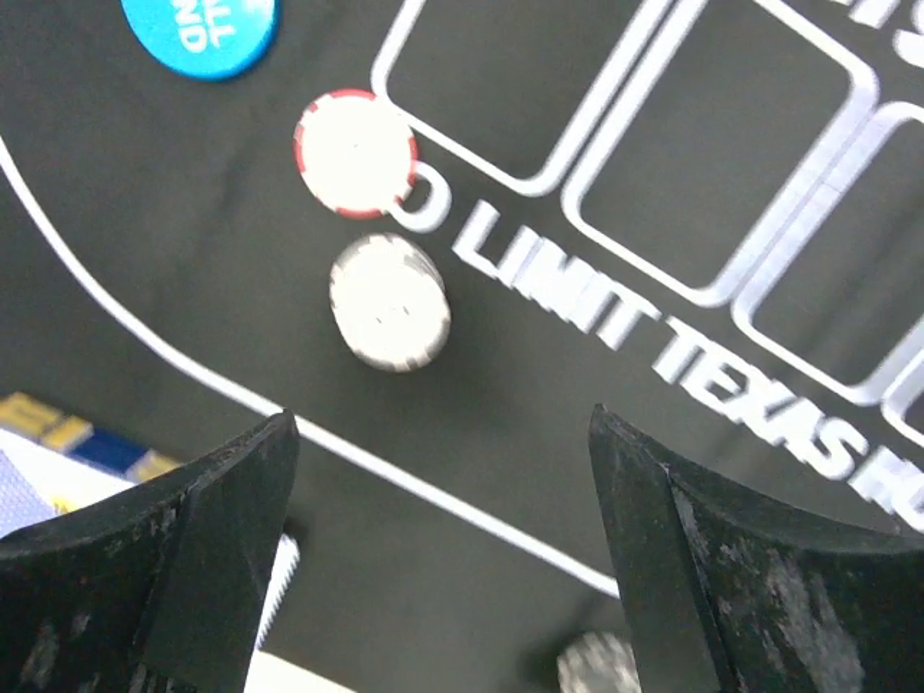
Which side of the image centre is crowded by the blue button at (207, 39), left or right?
A: left
B: right
-> A: left
If the aim is to nudge the blue button at (207, 39) so it ends up further from the white striped poker chip at (354, 140), should the gripper contact the blue button at (207, 39) on its left or right side from the camera's perspective?
A: left
B: right
-> B: right
